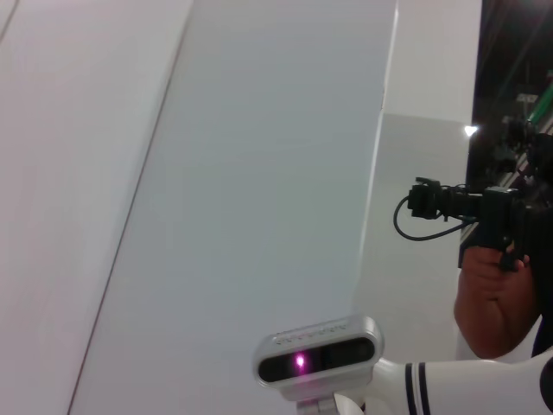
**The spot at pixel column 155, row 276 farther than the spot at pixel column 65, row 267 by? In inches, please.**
Approx. 4.7 in

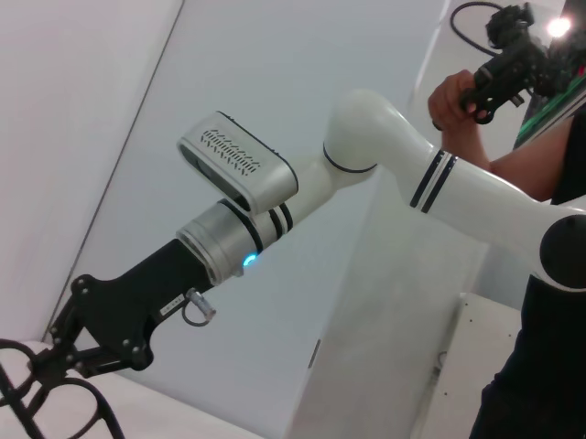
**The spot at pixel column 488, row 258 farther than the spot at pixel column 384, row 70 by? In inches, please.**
Approx. 86.8 in

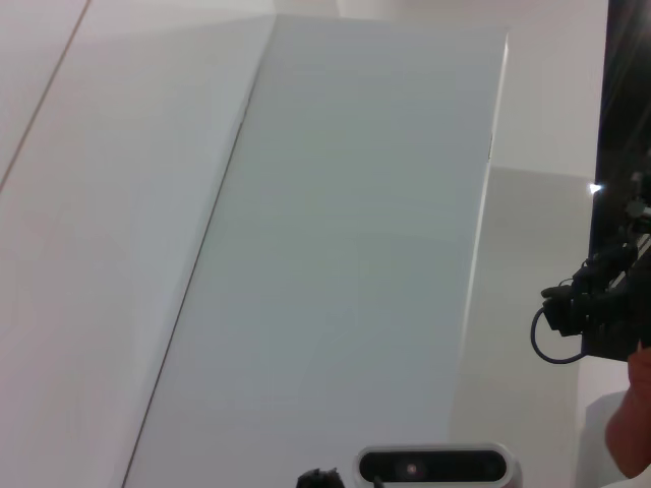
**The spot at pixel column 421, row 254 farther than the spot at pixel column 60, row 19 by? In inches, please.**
Approx. 11.1 in

